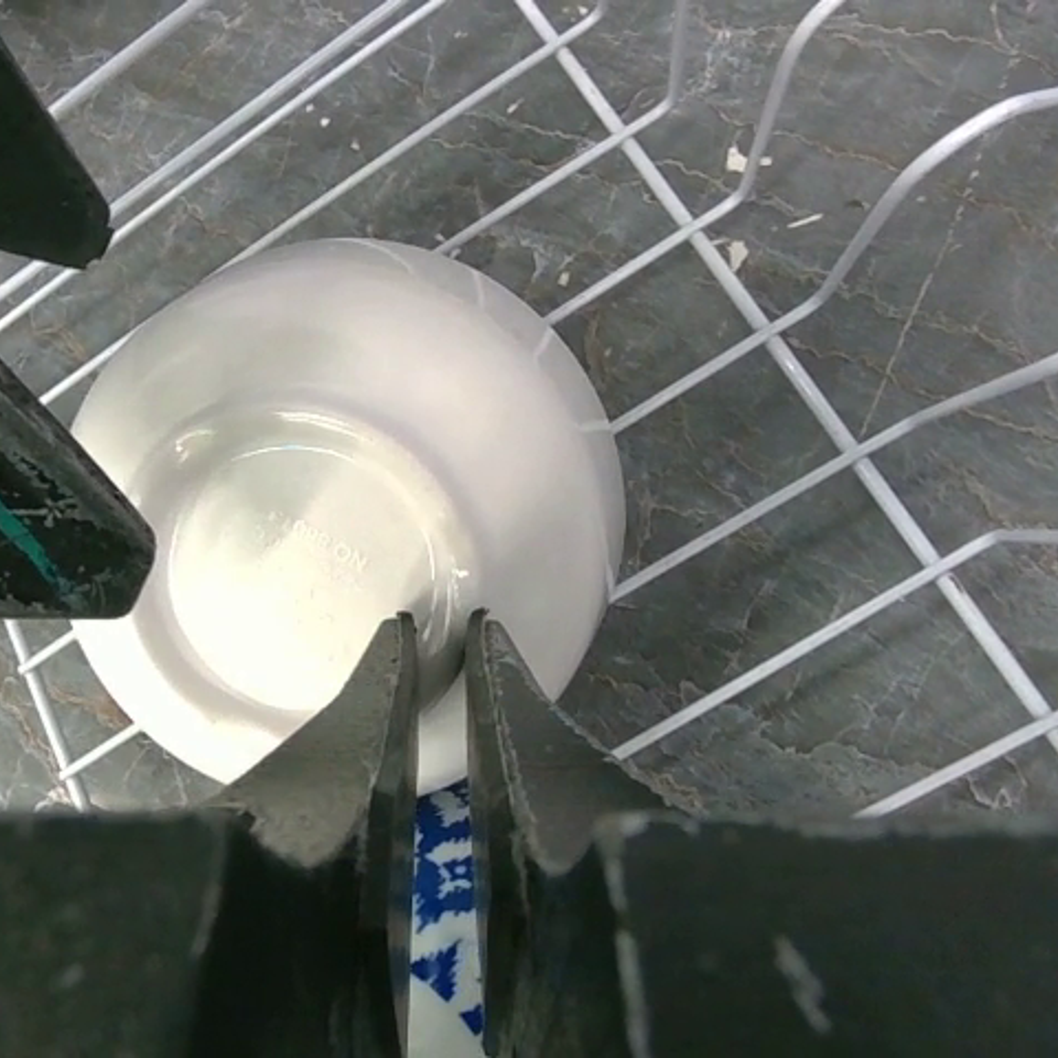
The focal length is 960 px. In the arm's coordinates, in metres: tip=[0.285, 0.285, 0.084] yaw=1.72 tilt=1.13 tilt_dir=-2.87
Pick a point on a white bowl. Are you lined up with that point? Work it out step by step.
White bowl: at (340, 424)
Spot straight below the gripper: (537, 676)
Error right in the picture ≈ -0.012 m
Error up in the picture ≈ 0.032 m
Picture right, in the arm's axes = (cos(yaw), sin(yaw)) = (cos(1.72), sin(1.72)) = (-0.149, 0.989)
Picture up, in the arm's axes = (-sin(yaw), cos(yaw)) = (-0.989, -0.149)
Move = error right * picture right + error up * picture up = -0.012 * (-0.149, 0.989) + 0.032 * (-0.989, -0.149) = (-0.030, -0.017) m
New position = tip + move = (0.285, 0.285) + (-0.030, -0.017) = (0.255, 0.268) m
Distance to move = sqrt((-0.030)^2 + (-0.017)^2) = 0.034 m
Lined up (within 0.02 m)? 0.034 >= 0.02, so no
